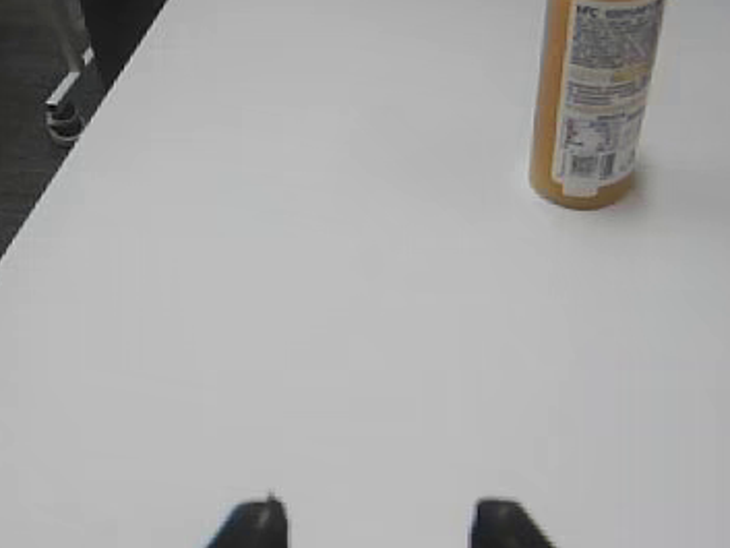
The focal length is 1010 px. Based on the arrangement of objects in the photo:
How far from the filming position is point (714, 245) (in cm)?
49.8

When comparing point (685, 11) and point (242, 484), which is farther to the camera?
point (685, 11)

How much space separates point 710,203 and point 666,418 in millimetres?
145

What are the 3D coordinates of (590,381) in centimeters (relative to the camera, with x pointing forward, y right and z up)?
(43.9, 9.8, -4.7)

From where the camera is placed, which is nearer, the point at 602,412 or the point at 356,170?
the point at 602,412

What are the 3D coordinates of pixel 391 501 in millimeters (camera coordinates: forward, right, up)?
(398, 11, -90)

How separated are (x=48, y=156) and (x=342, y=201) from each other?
1.24m

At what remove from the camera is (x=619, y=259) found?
0.49 m

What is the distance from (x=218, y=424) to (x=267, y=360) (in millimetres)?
40

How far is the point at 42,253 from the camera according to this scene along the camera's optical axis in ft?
1.65

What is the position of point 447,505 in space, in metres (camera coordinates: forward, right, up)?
(0.397, 0.033, -0.091)

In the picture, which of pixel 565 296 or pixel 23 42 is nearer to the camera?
pixel 565 296

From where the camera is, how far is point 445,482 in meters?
0.40

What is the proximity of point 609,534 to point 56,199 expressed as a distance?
1.064ft

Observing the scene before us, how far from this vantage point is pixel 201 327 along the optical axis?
0.47 m

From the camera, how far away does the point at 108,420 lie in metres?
0.43

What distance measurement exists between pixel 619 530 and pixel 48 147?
1.45m

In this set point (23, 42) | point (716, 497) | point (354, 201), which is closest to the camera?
point (716, 497)

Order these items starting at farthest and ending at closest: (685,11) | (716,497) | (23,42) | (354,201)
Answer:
(23,42)
(685,11)
(354,201)
(716,497)

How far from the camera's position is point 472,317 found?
18.43 inches

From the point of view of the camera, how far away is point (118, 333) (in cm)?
46.4

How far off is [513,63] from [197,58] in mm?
192

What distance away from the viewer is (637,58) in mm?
460
